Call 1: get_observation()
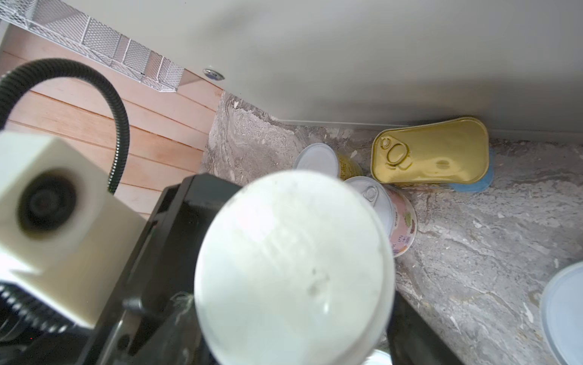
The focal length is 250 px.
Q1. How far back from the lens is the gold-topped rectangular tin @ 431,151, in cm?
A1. The camera's distance to the gold-topped rectangular tin @ 431,151 comes out to 23.1 centimeters.

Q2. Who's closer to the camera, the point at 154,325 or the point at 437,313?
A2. Between the point at 154,325 and the point at 437,313, the one closer to the camera is the point at 154,325.

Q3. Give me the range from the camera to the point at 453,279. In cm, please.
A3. By my estimate, the point at 453,279 is 24.5 centimeters from the camera.

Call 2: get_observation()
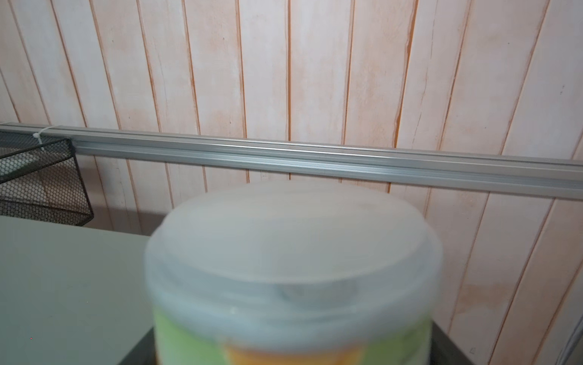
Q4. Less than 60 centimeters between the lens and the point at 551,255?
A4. Yep.

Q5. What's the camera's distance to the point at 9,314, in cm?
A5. Measured from the camera, the point at 9,314 is 15.9 centimeters away.

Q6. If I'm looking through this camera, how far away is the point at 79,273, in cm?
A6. The range from the camera to the point at 79,273 is 18.6 centimeters.

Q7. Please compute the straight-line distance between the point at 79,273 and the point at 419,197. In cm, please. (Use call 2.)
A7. The Euclidean distance from the point at 79,273 to the point at 419,197 measures 36.3 centimeters.

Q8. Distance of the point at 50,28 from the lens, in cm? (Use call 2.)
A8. The distance from the camera to the point at 50,28 is 35.8 centimeters.

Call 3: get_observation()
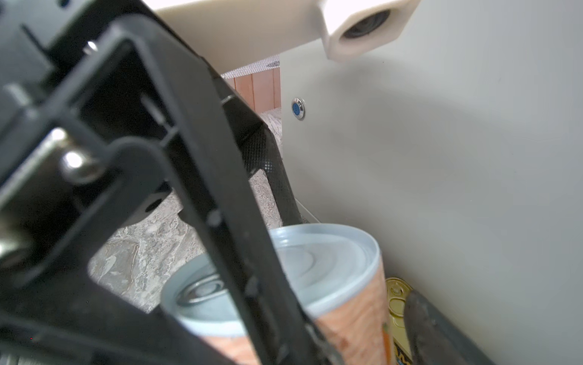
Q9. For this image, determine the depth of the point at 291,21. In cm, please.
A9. The distance from the camera to the point at 291,21 is 8.3 centimeters.

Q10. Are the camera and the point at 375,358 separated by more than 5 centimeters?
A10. Yep.

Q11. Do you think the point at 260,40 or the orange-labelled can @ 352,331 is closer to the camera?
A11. Of the point at 260,40 and the orange-labelled can @ 352,331, the shallower in depth is the orange-labelled can @ 352,331.

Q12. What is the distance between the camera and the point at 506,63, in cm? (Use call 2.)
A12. The camera sees the point at 506,63 at a depth of 25.9 centimeters.

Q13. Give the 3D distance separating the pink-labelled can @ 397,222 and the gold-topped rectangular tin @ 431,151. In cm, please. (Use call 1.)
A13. The straight-line distance between the pink-labelled can @ 397,222 and the gold-topped rectangular tin @ 431,151 is 6.9 centimeters.

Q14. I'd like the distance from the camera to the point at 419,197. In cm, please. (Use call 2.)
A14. The distance between the lens and the point at 419,197 is 34.4 centimeters.

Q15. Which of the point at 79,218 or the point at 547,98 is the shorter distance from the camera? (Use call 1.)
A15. Of the point at 79,218 and the point at 547,98, the lower depth value goes to the point at 79,218.

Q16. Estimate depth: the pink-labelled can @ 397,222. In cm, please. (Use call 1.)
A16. The depth of the pink-labelled can @ 397,222 is 24.0 centimeters.

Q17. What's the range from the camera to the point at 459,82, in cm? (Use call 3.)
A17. The distance from the camera to the point at 459,82 is 16.7 centimeters.

